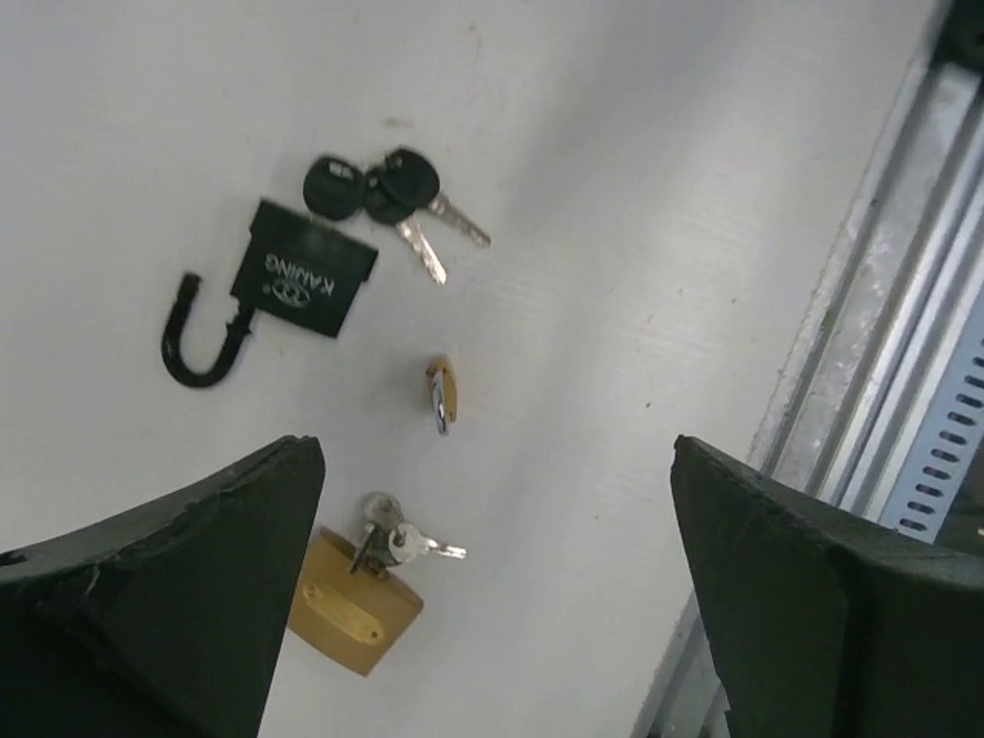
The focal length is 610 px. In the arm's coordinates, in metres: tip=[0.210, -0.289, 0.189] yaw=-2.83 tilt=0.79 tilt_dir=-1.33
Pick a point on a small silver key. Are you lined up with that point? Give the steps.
Small silver key: pixel (391, 214)
Going straight down, the gripper lands at: (474, 383)
Error right in the image ≈ -0.040 m
Error up in the image ≈ 0.083 m
Image right, in the arm's axes = (cos(yaw), sin(yaw)) = (cos(-2.83), sin(-2.83)) = (-0.952, -0.307)
Image up, in the arm's axes = (-sin(yaw), cos(yaw)) = (0.307, -0.952)
Move = error right * image right + error up * image up = -0.040 * (-0.952, -0.307) + 0.083 * (0.307, -0.952) = (0.064, -0.067) m
Target = tip + move = (0.210, -0.289) + (0.064, -0.067) = (0.274, -0.356) m
Length of the move = sqrt(0.064^2 + (-0.067)^2) = 0.093 m
Lined up (within 0.02 m)? 0.093 >= 0.02, so no
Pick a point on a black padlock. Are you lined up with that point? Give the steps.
Black padlock: pixel (302, 275)
Going straight down, the gripper lands at: (474, 383)
Error right in the image ≈ -0.079 m
Error up in the image ≈ 0.052 m
Image right, in the arm's axes = (cos(yaw), sin(yaw)) = (cos(-2.83), sin(-2.83)) = (-0.952, -0.307)
Image up, in the arm's axes = (-sin(yaw), cos(yaw)) = (0.307, -0.952)
Move = error right * image right + error up * image up = -0.079 * (-0.952, -0.307) + 0.052 * (0.307, -0.952) = (0.091, -0.025) m
Target = tip + move = (0.210, -0.289) + (0.091, -0.025) = (0.301, -0.314) m
Length of the move = sqrt(0.091^2 + (-0.025)^2) = 0.094 m
Lined up (within 0.02 m)? 0.094 >= 0.02, so no
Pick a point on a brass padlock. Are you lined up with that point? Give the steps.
Brass padlock: pixel (349, 615)
Going straight down, the gripper lands at: (474, 383)
Error right in the image ≈ -0.063 m
Error up in the image ≈ -0.117 m
Image right, in the arm's axes = (cos(yaw), sin(yaw)) = (cos(-2.83), sin(-2.83)) = (-0.952, -0.307)
Image up, in the arm's axes = (-sin(yaw), cos(yaw)) = (0.307, -0.952)
Move = error right * image right + error up * image up = -0.063 * (-0.952, -0.307) + (-0.117) * (0.307, -0.952) = (0.024, 0.131) m
Target = tip + move = (0.210, -0.289) + (0.024, 0.131) = (0.234, -0.158) m
Length of the move = sqrt(0.024^2 + 0.131^2) = 0.133 m
Lined up (within 0.02 m)? 0.133 >= 0.02, so no
